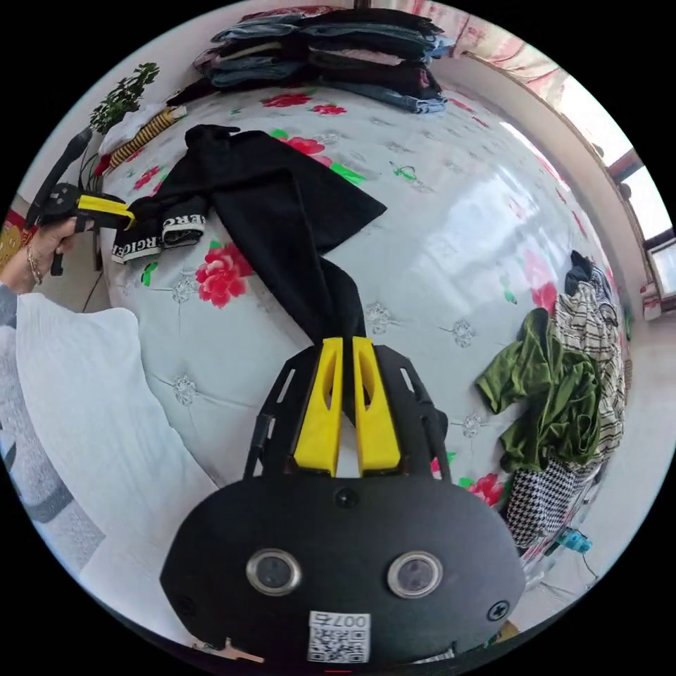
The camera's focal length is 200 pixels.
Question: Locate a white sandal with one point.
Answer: The camera can't see the white sandal from here.

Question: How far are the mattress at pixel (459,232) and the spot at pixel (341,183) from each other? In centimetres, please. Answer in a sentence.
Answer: The mattress at pixel (459,232) and the spot at pixel (341,183) are 20.2 cm apart.

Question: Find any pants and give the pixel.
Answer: (281,205)

